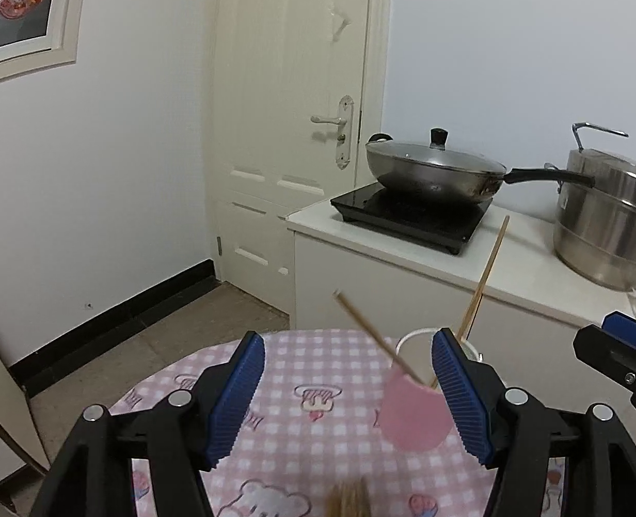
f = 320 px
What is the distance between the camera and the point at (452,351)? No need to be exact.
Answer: The z-distance from the camera to the point at (452,351) is 97 mm.
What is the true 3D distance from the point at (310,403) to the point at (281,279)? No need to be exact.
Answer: The straight-line distance between the point at (310,403) and the point at (281,279) is 1193 mm.
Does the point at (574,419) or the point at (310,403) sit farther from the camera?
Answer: Between the point at (574,419) and the point at (310,403), the greater distance from the camera belongs to the point at (310,403).
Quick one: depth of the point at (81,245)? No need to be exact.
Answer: The depth of the point at (81,245) is 1160 mm.
